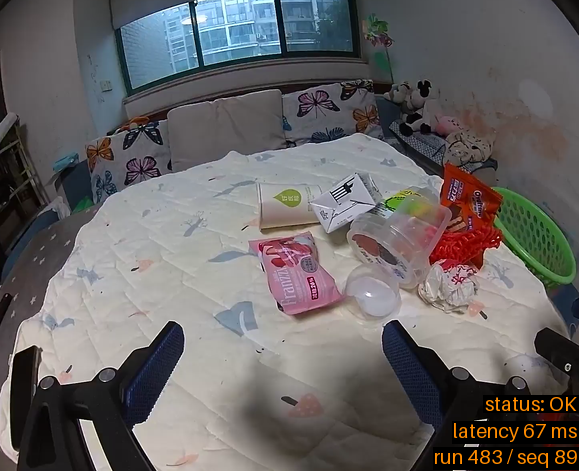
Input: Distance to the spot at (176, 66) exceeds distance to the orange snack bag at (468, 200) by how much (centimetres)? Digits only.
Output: 129.9
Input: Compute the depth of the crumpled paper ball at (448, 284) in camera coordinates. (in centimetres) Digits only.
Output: 18.9
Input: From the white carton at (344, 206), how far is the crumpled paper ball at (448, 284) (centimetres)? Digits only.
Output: 13.2
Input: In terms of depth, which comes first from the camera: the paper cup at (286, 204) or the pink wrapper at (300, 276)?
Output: pink wrapper
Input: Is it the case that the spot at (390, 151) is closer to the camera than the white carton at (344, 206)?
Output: No.
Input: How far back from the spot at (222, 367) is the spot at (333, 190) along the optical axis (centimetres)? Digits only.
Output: 6.2
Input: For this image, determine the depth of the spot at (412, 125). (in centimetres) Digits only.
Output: 117.8
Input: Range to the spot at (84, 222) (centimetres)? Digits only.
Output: 47.4
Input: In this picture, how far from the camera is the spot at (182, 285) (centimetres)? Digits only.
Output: 27.8
